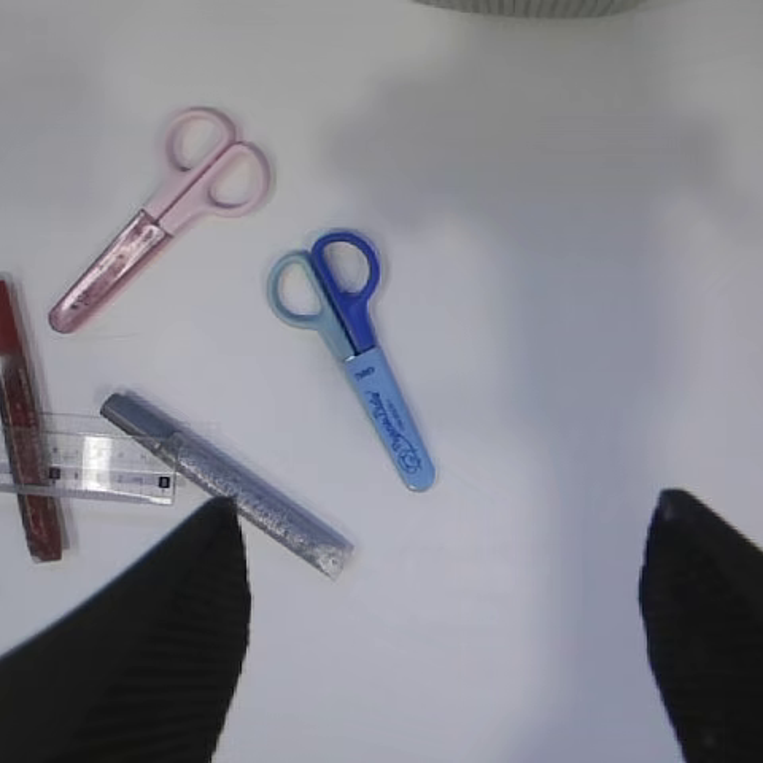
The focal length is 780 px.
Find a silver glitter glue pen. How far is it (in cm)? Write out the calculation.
Position in the image: (170, 444)
Endpoints: (108, 397), (344, 562)
Span in pixels = √((344 − 108)² + (562 − 397)²) = 288 px
Actual span ≈ 13.0 cm
Distance from the camera = focal length × actual span ÷ span in pixels = 780 × 13.0 ÷ 288 = 35.2 cm
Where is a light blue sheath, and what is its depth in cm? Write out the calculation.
Position in the image: (369, 372)
Endpoints: (361, 355), (422, 489)
Span in pixels = √((422 − 361)² + (489 − 355)²) = 147 px
Actual span ≈ 6.7 cm
Distance from the camera = focal length × actual span ÷ span in pixels = 780 × 6.7 ÷ 147 = 35.6 cm
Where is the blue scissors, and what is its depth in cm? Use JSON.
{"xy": [340, 318], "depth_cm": 35.1}
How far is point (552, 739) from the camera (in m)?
0.36
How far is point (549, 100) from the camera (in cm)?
34.9
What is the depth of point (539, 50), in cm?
34.8
